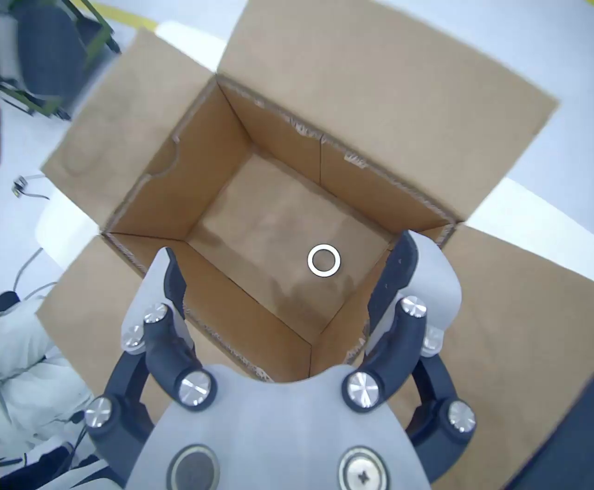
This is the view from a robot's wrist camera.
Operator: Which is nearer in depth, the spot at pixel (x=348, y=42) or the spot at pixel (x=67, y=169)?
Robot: The spot at pixel (x=348, y=42)
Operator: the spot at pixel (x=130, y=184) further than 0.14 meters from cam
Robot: Yes
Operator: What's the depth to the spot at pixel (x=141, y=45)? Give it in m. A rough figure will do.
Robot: 0.25 meters
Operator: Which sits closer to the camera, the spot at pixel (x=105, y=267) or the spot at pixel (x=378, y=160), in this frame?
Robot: The spot at pixel (x=378, y=160)
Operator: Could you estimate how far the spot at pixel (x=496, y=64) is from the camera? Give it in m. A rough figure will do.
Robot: 0.16 meters
